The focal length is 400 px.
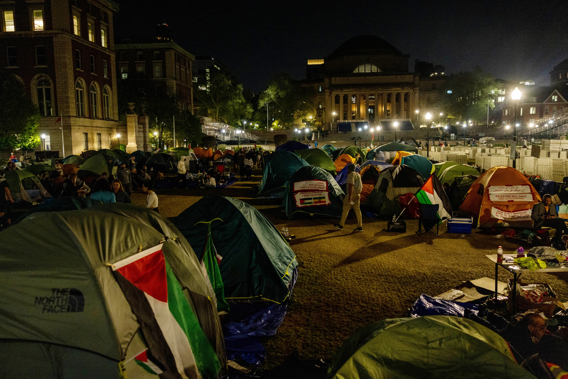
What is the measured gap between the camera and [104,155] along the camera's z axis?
68.6 ft

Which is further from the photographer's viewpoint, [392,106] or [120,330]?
[392,106]

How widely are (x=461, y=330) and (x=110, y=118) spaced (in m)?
43.5

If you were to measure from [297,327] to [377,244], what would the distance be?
4342 millimetres

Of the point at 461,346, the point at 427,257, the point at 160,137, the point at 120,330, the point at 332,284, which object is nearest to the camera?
the point at 461,346

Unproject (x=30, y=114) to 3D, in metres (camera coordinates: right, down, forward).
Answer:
(-20.39, -6.01, 32.00)

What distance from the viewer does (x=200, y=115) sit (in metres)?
68.9

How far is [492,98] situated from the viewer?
67062 mm

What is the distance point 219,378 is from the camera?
419cm

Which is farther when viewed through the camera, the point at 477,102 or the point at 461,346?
the point at 477,102

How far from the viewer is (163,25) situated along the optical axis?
78750 mm

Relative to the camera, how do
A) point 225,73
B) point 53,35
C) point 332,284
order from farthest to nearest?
point 225,73
point 53,35
point 332,284

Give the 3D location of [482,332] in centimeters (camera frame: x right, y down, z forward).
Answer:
(153, 110, 305)

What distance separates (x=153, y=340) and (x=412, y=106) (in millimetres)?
78092

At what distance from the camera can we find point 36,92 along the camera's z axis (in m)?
34.4

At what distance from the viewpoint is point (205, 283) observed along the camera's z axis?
14.9 ft

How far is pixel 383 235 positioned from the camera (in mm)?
10016

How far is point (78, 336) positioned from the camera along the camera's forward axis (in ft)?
10.6

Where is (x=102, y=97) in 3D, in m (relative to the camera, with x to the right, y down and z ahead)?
(-18.06, -9.19, 39.59)

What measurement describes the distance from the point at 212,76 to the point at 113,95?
74.3 ft

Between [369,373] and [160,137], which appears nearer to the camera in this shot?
[369,373]

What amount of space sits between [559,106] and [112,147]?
235 feet

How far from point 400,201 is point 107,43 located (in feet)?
129
